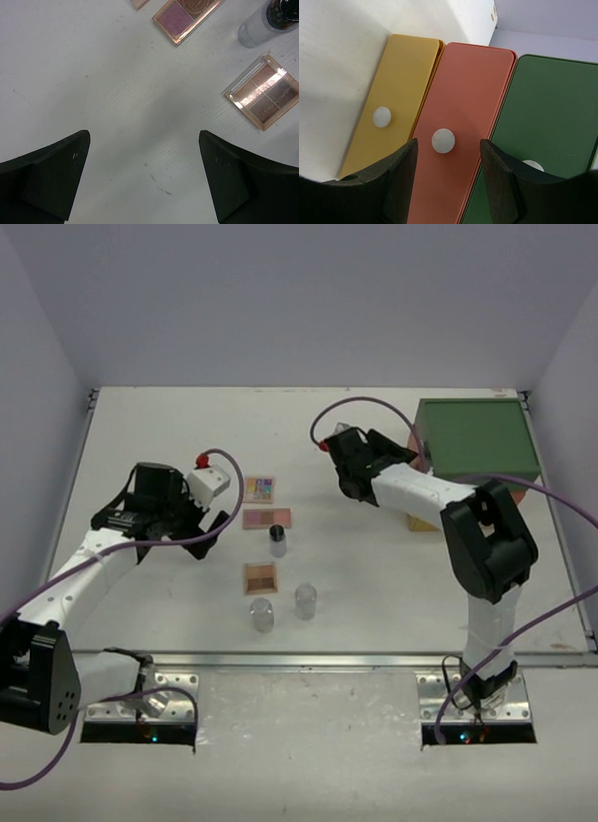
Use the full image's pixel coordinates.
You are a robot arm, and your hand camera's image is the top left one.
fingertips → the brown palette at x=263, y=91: 167 mm.
